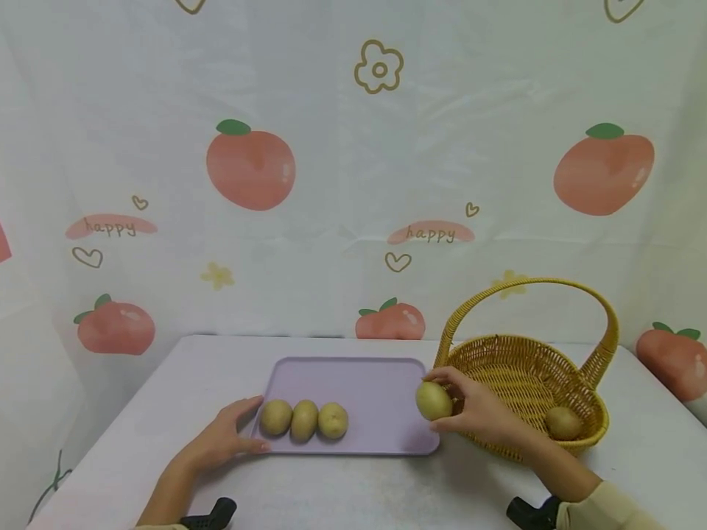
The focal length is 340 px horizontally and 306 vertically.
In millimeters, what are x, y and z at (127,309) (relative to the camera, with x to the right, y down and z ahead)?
(-486, 106, 754)

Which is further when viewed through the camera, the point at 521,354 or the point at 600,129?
the point at 521,354

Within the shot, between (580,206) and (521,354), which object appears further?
(521,354)

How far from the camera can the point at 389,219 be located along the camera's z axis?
63.0 centimetres

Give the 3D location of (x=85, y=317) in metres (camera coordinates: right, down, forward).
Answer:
(-0.570, 0.124, 0.747)

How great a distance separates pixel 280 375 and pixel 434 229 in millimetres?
424

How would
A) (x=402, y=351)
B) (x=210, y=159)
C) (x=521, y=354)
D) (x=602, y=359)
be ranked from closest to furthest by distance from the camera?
(x=602, y=359) → (x=210, y=159) → (x=521, y=354) → (x=402, y=351)

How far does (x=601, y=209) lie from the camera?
595mm

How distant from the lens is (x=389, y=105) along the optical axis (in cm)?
54.7

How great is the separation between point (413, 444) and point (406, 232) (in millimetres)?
395

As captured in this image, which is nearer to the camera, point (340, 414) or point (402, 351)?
point (340, 414)

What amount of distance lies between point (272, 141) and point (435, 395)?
0.505 m

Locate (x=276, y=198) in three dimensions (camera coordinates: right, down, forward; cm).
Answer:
(-13.8, -13.2, 62.4)

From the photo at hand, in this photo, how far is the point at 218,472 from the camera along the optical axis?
50.6 cm

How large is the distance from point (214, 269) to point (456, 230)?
0.491 metres

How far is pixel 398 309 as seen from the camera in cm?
73.9

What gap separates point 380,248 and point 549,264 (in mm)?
341

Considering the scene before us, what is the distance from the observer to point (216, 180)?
0.615 meters

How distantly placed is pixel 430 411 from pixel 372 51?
581 mm

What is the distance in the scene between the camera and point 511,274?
69.7cm

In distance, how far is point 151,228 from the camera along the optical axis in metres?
0.672

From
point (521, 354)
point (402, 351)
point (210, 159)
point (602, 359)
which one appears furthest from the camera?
point (402, 351)

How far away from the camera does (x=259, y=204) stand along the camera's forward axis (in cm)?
62.8
